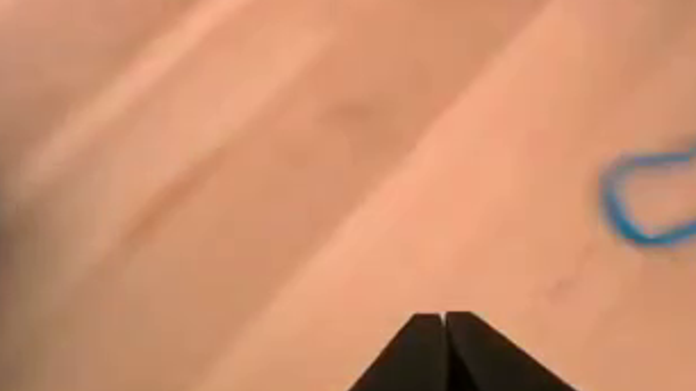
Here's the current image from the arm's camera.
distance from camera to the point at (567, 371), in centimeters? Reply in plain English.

From where the picture was taken, the point at (567, 371) is about 25.9 cm away.

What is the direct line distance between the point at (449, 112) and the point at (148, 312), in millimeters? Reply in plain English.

From the point at (449, 112) to the point at (148, 312) it is 129 mm.

